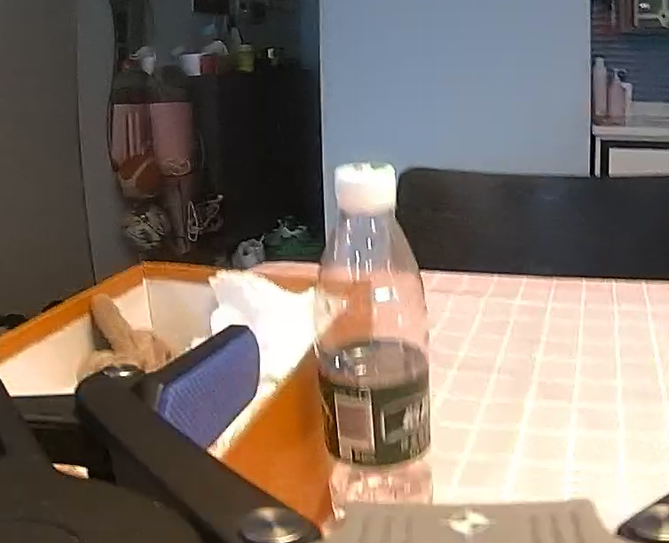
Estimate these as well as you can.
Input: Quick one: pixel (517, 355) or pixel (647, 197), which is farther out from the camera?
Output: pixel (647, 197)
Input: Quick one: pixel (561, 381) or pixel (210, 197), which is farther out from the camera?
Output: pixel (210, 197)
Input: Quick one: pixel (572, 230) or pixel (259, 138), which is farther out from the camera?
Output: pixel (259, 138)
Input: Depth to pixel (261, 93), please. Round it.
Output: 355 cm
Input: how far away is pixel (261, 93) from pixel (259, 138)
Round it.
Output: 25 cm
